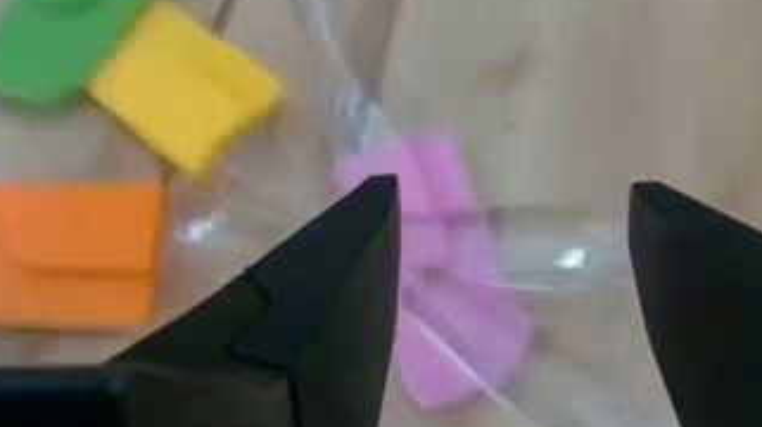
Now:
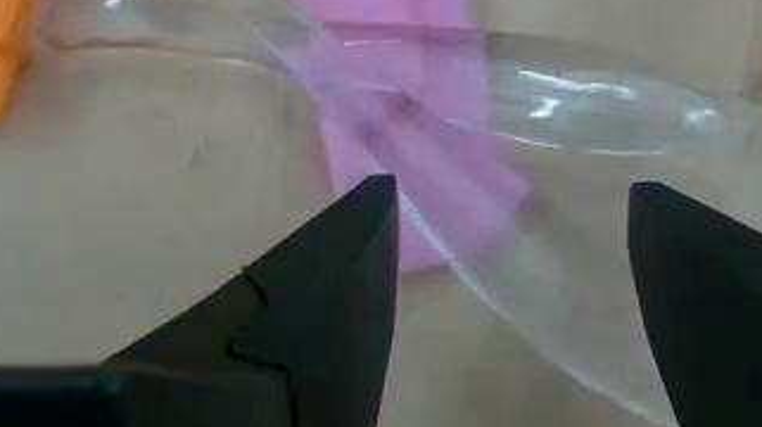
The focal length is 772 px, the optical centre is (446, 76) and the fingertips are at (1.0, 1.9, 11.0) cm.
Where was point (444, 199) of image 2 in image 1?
[473, 340]
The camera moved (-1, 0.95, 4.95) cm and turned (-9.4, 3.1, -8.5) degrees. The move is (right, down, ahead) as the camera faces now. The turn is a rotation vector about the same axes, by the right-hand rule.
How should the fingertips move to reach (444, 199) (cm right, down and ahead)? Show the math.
In image 1: (473, 340)
Lens distortion: small
With the camera's turn undone = (473, 340) rotated by (9.4, -3.1, 8.5) degrees = (402, 203)
Disparity in x = 402 - 444 = -42 px
Pixels from centre = 402 - 446 = -44 px
Depth = (focal length * move right - pixels from centre * move ahead) / disparity = (772 * (-1) - (-44) * 4.95) / (-42) = (-772 - (-217.8)) / (-42) = -554.2 / (-42) = 13.2 cm
Right of the camera = (x - centre x) * depth / focal length = (444 - 446) * 13.2 / 772 = 0.0 cm
Down from the camera = (y - centre y) * depth / focal length = (199 - 76) * 13.2 / 772 = 2.1 cm
From the fingertips = (right, down, depth) - fingertips = (0.0, 2.1, 13.2) - (1.0, 1.9, 11.0) = (-1.0, 0.2, 2.2) cm
Between the fingers? no
